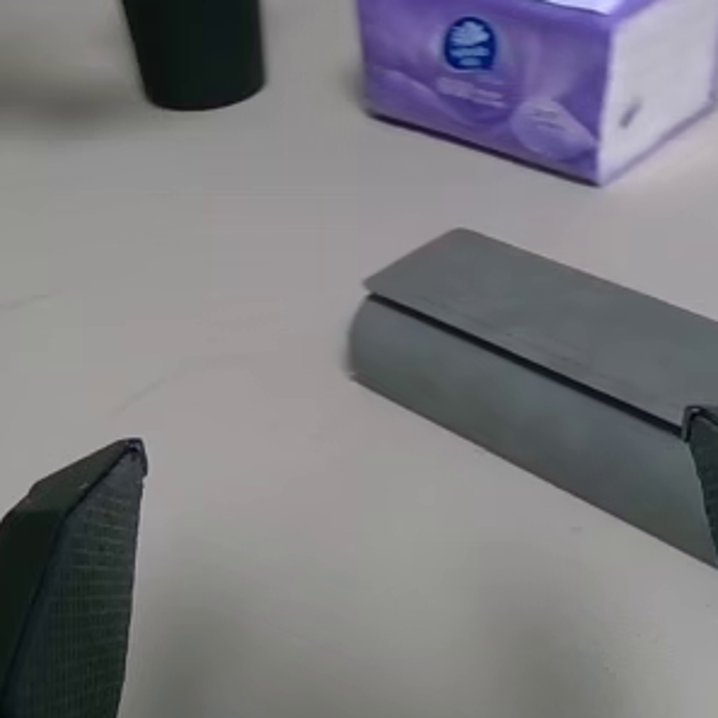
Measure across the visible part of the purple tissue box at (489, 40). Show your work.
Real size: about 14.8 cm
Endpoints: (359, 20), (715, 75)
Size in the image = sqrt((715 - 359)^2 + (75 - 20)^2) = 360 px
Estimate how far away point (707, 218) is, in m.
0.338
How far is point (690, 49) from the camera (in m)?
0.368
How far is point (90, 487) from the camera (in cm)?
11.1
